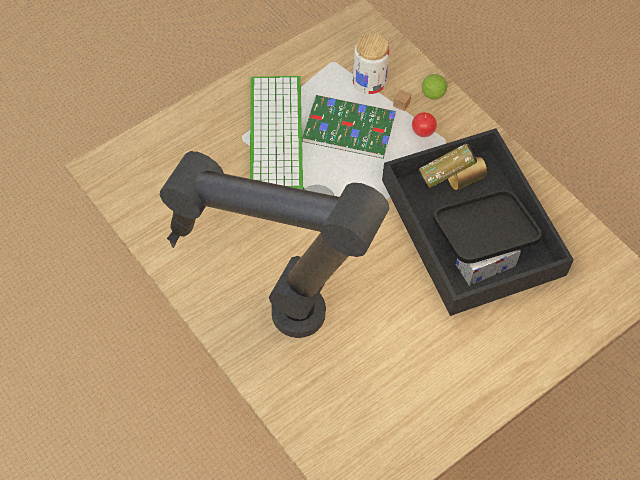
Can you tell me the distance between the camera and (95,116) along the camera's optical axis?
343.6 centimetres

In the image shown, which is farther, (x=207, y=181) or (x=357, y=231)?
(x=207, y=181)

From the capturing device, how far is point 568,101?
350.1 centimetres

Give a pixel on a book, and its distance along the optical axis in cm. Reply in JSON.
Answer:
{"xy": [349, 126], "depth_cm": 258.7}

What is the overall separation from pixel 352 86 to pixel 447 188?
1.292ft

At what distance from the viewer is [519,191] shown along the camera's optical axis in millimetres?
2475

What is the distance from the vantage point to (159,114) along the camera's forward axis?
8.588 feet

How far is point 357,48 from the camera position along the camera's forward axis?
255.3 centimetres

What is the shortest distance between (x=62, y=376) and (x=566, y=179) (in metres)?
1.698

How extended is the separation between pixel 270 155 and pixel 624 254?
2.905 feet

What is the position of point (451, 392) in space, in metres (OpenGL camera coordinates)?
(0.287, -0.333, -2.234)

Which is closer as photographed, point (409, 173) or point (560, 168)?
point (409, 173)

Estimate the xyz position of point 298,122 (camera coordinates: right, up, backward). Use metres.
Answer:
(-0.055, 0.298, -2.594)

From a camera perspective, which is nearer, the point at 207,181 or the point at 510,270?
the point at 207,181

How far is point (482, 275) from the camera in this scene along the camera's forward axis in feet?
7.718

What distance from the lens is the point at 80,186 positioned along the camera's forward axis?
8.206ft

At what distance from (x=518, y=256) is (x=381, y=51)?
2.038 ft

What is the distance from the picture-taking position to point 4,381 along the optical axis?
293.6 centimetres

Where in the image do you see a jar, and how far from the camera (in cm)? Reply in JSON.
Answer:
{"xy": [371, 63], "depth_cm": 255.3}
